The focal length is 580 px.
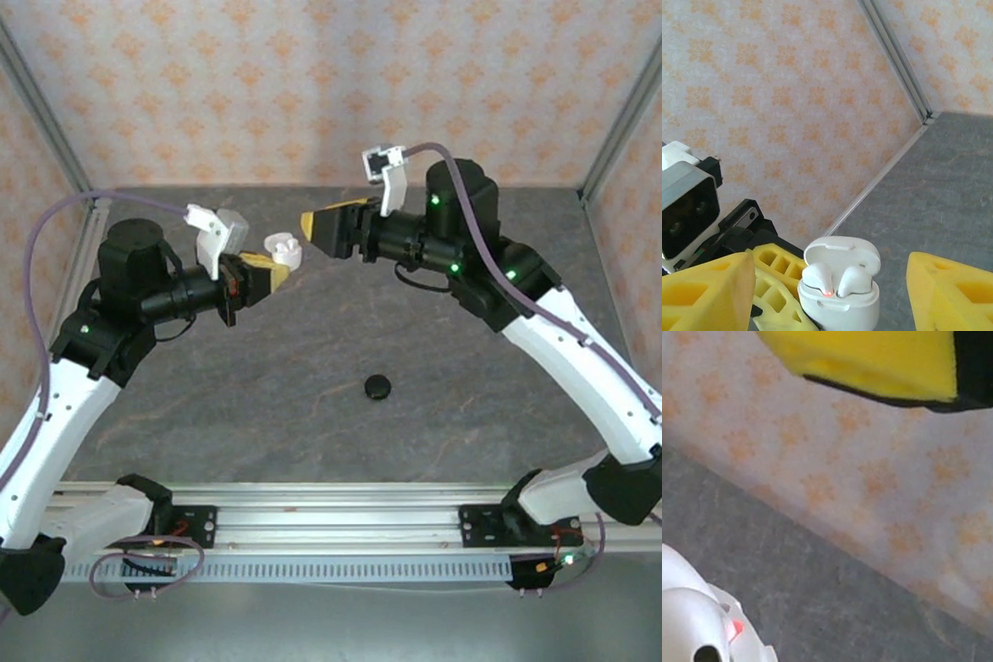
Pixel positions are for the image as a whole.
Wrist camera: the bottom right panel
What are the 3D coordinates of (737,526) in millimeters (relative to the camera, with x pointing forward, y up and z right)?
(782, -41, -123)

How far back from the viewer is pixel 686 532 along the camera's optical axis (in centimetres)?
72.7

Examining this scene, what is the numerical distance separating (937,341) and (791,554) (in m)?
0.643

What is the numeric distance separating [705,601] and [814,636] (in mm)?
606

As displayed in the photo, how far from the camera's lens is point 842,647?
0.664m

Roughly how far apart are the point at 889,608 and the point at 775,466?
11.06 inches

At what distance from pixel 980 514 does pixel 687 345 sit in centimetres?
48.6

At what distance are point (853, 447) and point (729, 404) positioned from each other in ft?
0.659

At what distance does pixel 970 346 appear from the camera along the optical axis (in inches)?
6.09

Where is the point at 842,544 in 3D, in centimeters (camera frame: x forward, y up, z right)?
(89.1, -7.3, 2.2)

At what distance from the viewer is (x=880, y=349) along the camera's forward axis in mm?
138

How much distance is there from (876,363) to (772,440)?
74.9cm

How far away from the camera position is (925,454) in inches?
31.46

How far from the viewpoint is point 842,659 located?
25.49 inches

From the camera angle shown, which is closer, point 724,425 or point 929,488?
point 929,488

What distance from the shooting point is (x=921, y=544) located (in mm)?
842

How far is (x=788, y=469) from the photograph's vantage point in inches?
34.81

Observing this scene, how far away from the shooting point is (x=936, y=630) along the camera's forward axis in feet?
2.490

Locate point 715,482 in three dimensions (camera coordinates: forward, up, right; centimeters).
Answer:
(85.0, 2.1, -16.6)

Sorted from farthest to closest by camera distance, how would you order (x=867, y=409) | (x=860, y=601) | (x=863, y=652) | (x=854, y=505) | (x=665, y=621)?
(x=854, y=505) > (x=867, y=409) > (x=860, y=601) > (x=863, y=652) > (x=665, y=621)

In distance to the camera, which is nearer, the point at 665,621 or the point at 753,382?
the point at 665,621

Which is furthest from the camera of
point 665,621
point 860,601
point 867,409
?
point 867,409

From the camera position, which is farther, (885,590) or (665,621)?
(885,590)
